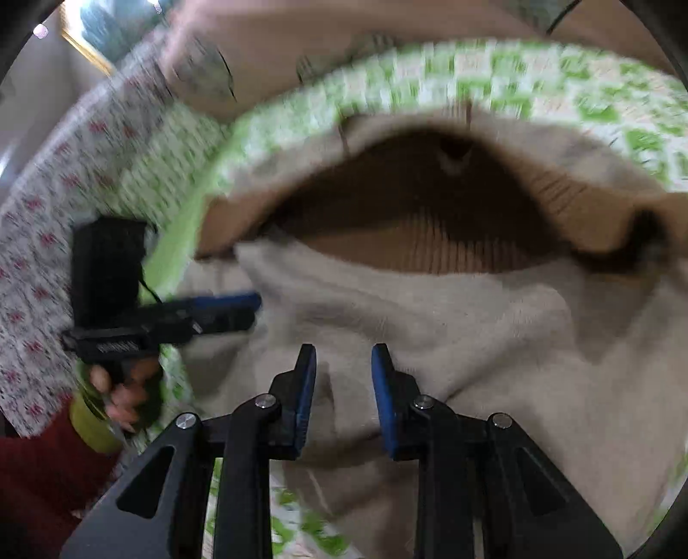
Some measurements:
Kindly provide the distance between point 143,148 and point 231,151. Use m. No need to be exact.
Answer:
0.33 m
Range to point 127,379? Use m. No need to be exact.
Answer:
0.16 m
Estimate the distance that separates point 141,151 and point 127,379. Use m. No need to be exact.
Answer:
0.62 m
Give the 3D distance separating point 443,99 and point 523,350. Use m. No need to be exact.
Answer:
0.21 m
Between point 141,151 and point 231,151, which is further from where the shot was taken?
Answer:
point 141,151
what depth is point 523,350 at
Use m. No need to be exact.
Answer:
0.10 m
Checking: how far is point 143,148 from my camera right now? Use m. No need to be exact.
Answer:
0.47 m
